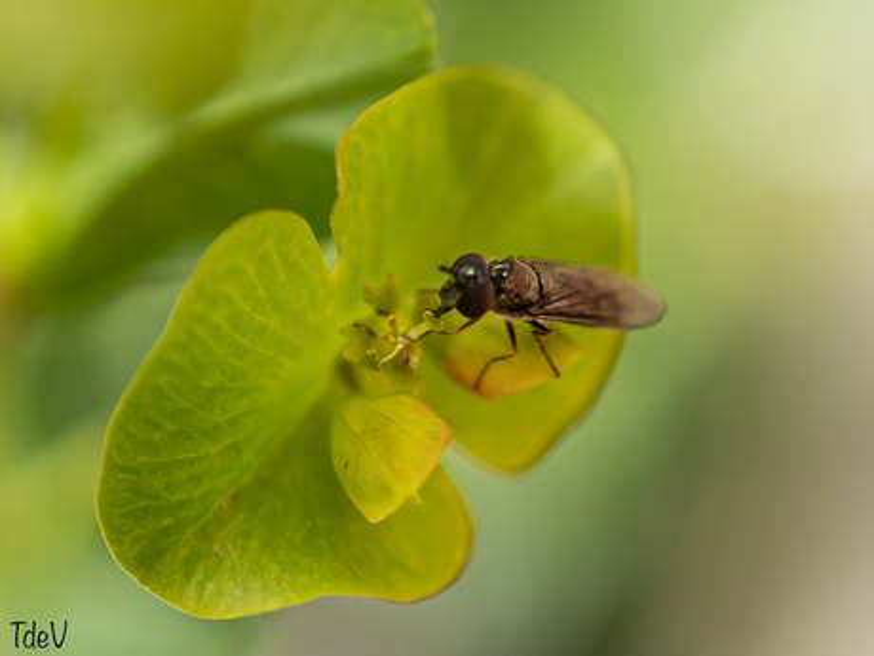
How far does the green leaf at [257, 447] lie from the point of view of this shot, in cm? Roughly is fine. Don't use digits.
Four centimetres
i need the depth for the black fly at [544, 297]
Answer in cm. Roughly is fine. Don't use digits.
Five centimetres
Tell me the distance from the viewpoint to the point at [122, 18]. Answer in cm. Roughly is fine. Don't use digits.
Four centimetres
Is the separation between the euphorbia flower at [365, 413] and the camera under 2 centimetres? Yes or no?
No
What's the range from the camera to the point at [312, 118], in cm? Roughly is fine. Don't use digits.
Five centimetres
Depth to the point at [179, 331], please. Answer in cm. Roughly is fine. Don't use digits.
Four centimetres
